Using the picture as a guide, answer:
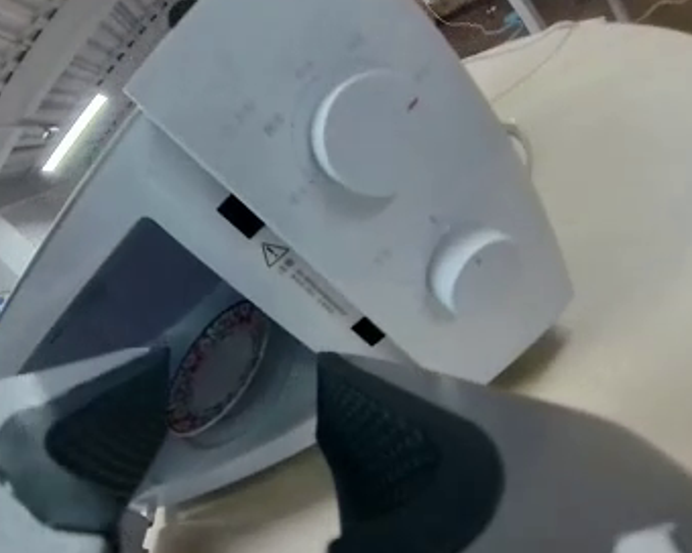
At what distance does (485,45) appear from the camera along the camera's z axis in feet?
7.050

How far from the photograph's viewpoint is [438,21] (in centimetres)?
306.4

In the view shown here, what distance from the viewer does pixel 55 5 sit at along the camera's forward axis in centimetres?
105.6

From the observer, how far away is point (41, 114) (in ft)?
6.391

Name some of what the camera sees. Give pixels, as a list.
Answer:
- turntable plate (216, 369)

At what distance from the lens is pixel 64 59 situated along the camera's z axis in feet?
4.474

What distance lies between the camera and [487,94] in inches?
16.01

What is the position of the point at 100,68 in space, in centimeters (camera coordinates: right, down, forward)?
(-286.0, -252.1, 234.5)

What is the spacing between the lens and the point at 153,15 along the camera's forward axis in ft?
7.938

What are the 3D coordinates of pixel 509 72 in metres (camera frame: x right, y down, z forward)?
(0.261, -0.275, 0.393)

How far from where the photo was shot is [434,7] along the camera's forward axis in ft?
9.499
